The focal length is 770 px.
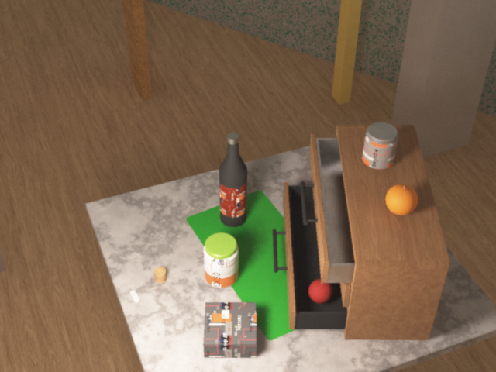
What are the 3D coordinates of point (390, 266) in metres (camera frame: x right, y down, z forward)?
(0.318, 0.178, 1.709)

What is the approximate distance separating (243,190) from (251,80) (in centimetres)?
232.0

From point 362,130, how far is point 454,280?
0.47 metres

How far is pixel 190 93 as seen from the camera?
4.24 meters

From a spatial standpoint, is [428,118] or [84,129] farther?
[84,129]

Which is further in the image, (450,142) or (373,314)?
(450,142)

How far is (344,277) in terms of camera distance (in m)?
1.77

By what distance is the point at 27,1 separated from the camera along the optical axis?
4.96 m

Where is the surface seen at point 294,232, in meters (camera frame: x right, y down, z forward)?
(0.130, 0.128, 2.140)

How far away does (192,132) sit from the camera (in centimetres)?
398.8

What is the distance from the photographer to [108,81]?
4.31 m

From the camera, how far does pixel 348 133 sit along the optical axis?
2046 mm

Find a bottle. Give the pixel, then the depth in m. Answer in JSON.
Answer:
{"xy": [233, 185], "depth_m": 2.066}

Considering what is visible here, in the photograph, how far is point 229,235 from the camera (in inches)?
77.81

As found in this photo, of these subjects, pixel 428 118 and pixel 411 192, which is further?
pixel 428 118

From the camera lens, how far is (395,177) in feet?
6.29

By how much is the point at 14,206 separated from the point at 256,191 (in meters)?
1.70

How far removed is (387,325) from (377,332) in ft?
0.11
